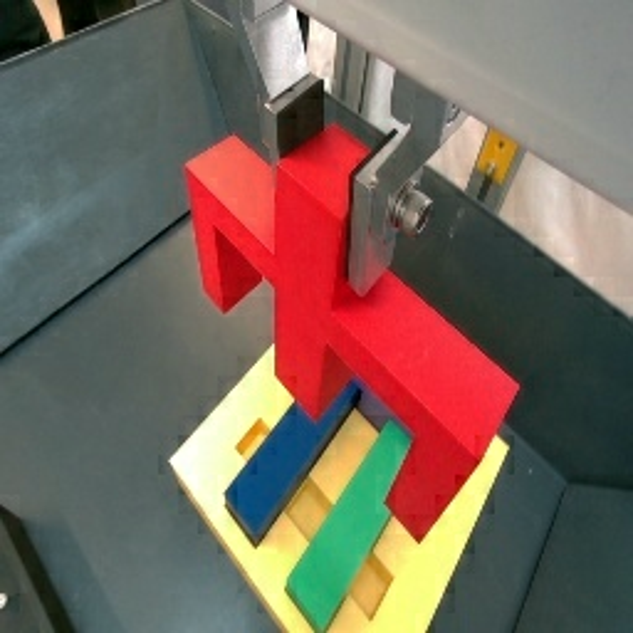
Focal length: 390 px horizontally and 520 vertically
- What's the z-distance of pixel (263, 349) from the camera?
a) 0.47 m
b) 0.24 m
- a
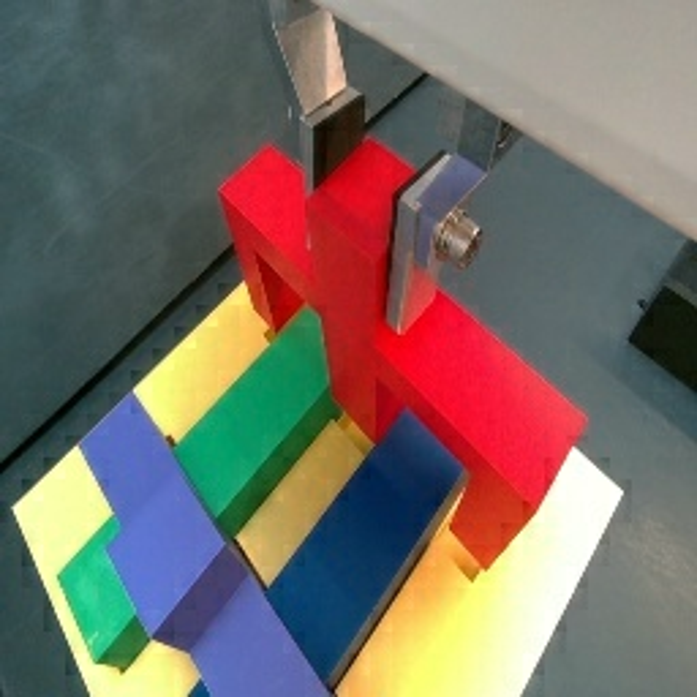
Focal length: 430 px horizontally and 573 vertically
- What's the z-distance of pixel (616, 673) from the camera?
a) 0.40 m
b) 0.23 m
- b
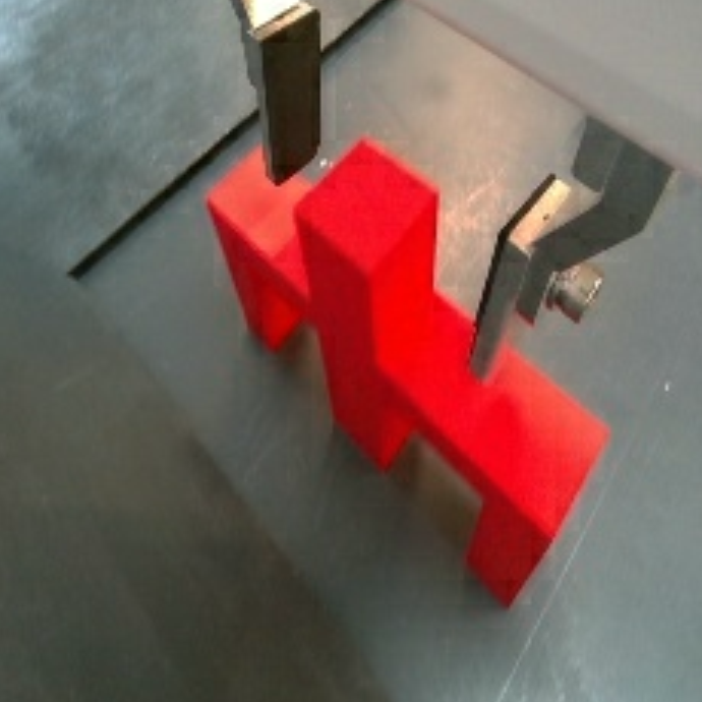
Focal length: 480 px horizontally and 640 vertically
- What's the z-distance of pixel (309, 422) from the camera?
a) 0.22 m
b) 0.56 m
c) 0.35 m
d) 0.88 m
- a
